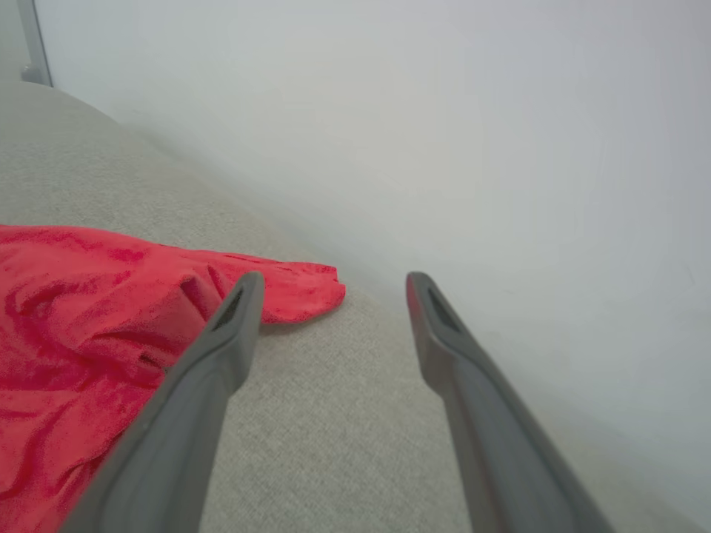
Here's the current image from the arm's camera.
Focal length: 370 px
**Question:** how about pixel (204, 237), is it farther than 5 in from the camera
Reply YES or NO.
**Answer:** YES

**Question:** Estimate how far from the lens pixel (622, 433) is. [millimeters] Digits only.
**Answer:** 440

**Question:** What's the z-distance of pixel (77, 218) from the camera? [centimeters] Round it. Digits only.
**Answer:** 28

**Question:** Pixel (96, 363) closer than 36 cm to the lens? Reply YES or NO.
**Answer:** YES

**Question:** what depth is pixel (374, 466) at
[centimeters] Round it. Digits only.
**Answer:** 21

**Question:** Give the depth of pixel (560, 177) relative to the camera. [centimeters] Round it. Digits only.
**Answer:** 36

